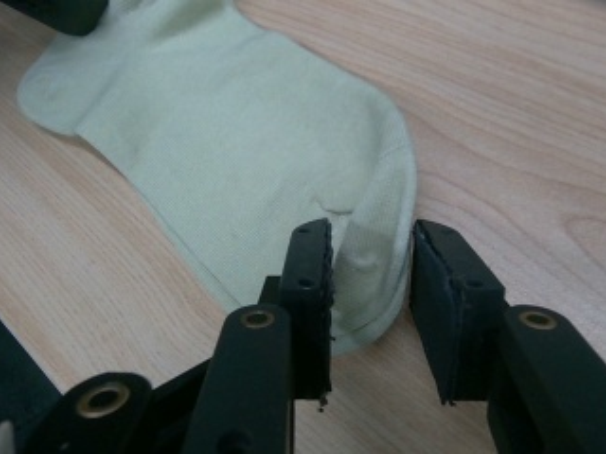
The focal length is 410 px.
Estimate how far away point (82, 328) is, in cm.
13.9
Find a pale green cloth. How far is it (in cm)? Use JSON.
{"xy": [254, 140], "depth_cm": 13.6}
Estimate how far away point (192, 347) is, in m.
0.129
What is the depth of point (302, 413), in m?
0.116
